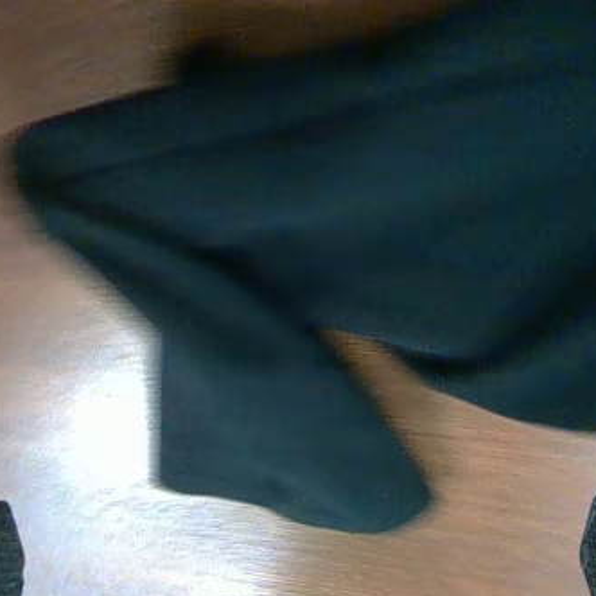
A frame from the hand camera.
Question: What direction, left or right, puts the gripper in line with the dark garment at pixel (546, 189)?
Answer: My answer: right.

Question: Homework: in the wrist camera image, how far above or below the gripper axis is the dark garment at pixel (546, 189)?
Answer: Target offset 0.033 m up.

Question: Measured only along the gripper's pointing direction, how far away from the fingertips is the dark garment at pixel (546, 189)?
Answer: Close to 0.097 m.

